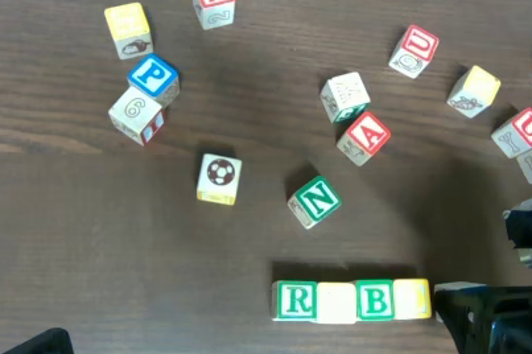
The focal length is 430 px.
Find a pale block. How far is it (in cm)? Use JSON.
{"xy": [346, 101], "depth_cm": 36.3}
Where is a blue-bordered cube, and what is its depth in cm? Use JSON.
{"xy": [152, 77], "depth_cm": 33.9}
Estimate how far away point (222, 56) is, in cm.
38.8
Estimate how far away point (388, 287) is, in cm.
33.0
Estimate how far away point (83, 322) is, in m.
0.317
